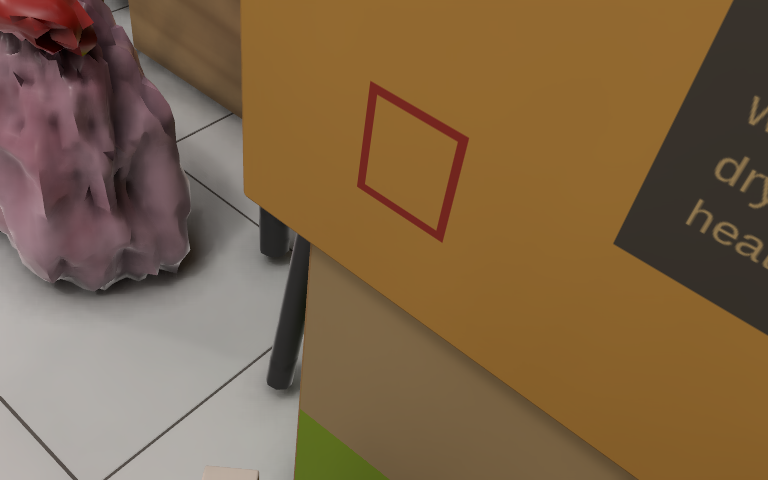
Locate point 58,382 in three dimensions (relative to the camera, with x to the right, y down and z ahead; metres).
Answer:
(-0.286, 0.125, 0.638)

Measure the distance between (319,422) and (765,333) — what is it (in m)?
0.32

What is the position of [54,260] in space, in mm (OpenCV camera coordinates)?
(-301, 19, 663)

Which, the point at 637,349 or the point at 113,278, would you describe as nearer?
the point at 637,349

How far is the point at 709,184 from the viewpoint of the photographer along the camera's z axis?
20.7cm

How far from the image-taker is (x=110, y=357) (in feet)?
2.17

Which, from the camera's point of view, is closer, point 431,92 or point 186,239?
point 431,92

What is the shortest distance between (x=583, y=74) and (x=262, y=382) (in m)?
0.51

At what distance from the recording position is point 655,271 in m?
0.23

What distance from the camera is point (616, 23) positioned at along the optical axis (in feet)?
0.66

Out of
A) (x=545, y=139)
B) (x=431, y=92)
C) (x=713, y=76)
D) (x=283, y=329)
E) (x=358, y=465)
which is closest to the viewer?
(x=713, y=76)

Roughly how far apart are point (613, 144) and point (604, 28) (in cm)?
3.6

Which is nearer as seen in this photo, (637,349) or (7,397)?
(637,349)

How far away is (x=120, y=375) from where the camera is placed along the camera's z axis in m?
0.65

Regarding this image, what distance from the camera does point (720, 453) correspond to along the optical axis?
255 millimetres

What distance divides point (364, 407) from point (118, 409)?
0.975 ft

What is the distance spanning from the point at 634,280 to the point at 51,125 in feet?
1.72

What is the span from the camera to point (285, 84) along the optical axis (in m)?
0.31

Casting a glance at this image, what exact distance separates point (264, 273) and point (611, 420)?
0.52 metres

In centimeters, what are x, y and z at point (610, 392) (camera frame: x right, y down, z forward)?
(8.6, 5.8, 27.5)

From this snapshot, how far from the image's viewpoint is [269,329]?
70.6 cm

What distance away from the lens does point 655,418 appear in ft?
0.88

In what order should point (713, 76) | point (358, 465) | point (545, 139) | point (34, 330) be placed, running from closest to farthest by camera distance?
point (713, 76)
point (545, 139)
point (358, 465)
point (34, 330)
